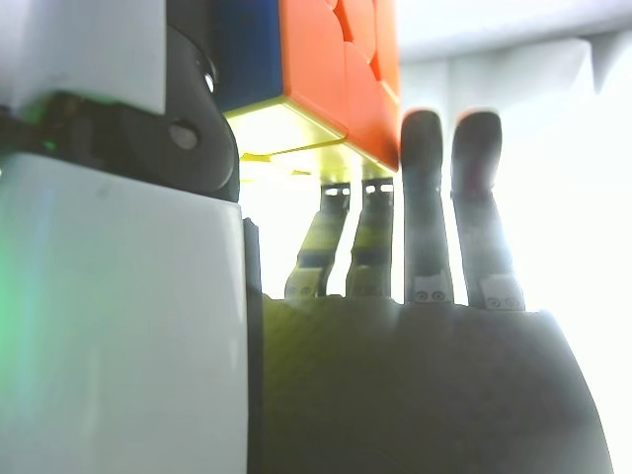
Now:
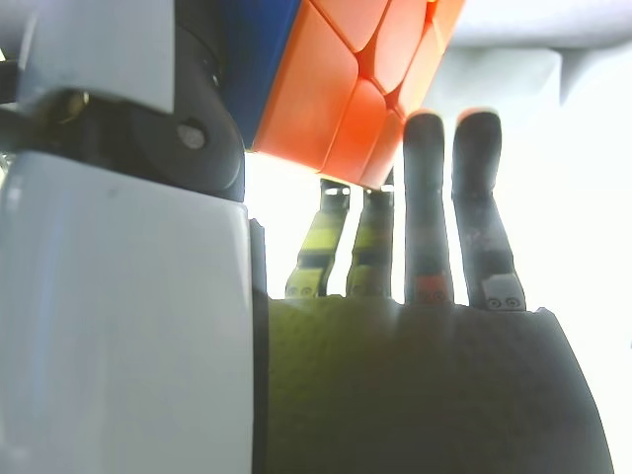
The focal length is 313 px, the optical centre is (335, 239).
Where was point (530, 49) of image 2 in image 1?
[556, 42]
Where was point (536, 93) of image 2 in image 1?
[568, 84]
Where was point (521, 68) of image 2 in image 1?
[549, 62]
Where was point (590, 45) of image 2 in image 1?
[620, 28]
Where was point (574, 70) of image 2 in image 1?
[606, 57]
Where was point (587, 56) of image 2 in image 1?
[619, 40]
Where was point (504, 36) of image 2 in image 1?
[526, 33]
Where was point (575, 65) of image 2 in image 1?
[606, 51]
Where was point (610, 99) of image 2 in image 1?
out of view
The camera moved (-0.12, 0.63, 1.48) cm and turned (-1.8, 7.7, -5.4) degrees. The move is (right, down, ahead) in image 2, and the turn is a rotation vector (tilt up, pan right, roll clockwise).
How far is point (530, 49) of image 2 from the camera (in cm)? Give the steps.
Match in image 1: (556, 42)
Lens distortion: too large to triangulate
Depth ≈ 32.4 cm
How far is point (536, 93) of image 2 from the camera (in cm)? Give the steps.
Match in image 1: (568, 84)
Lens distortion: too large to triangulate
Depth ≈ 32.4 cm
